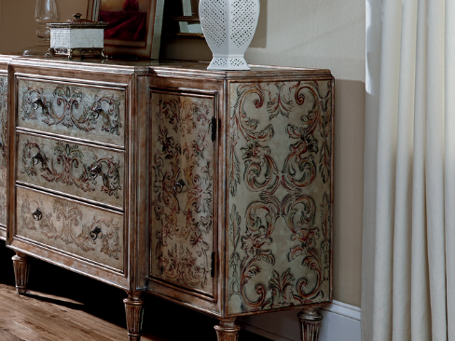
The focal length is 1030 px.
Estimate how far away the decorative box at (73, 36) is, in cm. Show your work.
Endpoints: (48, 26), (107, 26)
Real span: about 20.3 cm
Apparent span = 107 - 48 = 59 px
Depth = focal length * real span / apparent span = 1030 * 20.3 / 59 = 354.4 cm
